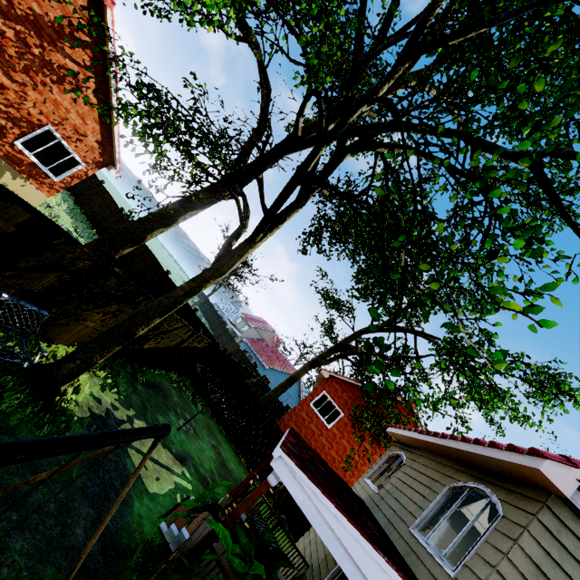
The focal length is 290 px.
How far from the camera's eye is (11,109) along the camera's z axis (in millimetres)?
9969

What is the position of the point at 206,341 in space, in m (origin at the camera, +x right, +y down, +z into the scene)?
(-3.97, 2.43, 13.74)

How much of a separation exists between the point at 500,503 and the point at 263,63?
13.9m

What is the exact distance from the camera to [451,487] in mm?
6578

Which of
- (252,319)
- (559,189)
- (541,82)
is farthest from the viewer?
(252,319)

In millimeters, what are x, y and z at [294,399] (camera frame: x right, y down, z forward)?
(635, 17004, 45156)

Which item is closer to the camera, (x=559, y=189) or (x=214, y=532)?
(x=214, y=532)

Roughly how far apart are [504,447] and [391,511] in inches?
153

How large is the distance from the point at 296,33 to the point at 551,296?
9.47 m

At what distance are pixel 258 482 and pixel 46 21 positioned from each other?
63.6ft

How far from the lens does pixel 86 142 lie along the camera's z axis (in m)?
12.2

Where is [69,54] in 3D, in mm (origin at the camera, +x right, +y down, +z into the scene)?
(-7550, -8046, 9922)

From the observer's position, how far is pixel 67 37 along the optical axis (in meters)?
9.59

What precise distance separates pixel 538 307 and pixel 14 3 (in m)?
14.4

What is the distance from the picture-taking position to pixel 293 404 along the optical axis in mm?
45344

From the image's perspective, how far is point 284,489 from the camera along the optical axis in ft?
45.8

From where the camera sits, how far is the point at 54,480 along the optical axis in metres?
4.74

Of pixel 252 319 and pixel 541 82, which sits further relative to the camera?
pixel 252 319

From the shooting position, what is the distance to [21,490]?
417 cm

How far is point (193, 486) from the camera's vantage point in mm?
8570

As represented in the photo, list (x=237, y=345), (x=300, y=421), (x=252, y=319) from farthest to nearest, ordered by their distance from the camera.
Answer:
(x=252, y=319), (x=237, y=345), (x=300, y=421)

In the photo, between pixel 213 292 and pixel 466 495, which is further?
pixel 213 292

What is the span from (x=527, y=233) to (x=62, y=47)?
14226 millimetres
